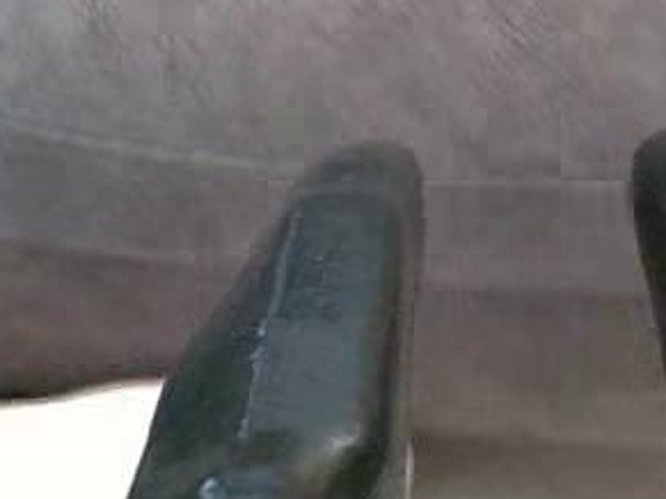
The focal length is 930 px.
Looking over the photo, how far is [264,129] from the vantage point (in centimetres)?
27.4

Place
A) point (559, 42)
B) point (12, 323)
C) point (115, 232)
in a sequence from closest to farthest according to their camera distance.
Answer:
point (559, 42) → point (115, 232) → point (12, 323)

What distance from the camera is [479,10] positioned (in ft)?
0.859

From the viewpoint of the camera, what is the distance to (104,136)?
28.0 cm

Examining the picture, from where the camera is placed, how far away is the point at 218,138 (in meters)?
0.277

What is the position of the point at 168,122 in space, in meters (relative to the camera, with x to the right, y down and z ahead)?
(-0.048, -0.038, 0.277)

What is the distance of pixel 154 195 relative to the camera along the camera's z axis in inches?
11.32

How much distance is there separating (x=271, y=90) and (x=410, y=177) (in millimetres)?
193

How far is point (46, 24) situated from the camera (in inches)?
10.91

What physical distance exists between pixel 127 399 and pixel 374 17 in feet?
0.533

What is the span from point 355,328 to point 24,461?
0.290m

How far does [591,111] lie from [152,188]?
13.3 cm

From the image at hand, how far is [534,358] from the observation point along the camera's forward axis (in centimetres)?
31.5

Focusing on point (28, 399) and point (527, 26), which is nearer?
point (527, 26)

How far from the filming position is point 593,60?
258 mm

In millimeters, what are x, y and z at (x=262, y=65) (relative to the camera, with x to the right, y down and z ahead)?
(-20, -54, 270)

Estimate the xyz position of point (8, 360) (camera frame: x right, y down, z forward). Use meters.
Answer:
(-0.117, 0.039, 0.350)

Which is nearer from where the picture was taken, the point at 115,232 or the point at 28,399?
the point at 115,232

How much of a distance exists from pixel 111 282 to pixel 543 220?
5.60 inches

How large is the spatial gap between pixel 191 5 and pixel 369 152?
20.4 centimetres

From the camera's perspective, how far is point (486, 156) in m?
0.268

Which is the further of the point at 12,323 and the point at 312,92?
the point at 12,323

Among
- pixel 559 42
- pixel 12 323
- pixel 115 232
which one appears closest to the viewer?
pixel 559 42
